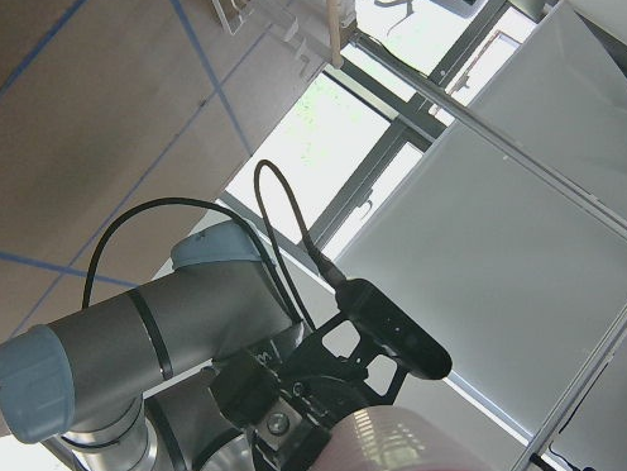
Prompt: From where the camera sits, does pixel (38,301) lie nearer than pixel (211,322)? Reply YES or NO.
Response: NO

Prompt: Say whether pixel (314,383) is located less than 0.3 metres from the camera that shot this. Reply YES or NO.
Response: NO

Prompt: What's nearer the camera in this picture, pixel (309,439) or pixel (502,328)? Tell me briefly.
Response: Pixel (309,439).

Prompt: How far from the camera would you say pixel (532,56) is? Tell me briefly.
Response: Somewhere near 2.871 metres.

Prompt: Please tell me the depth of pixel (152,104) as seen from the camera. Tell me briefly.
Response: 0.873 metres, roughly.

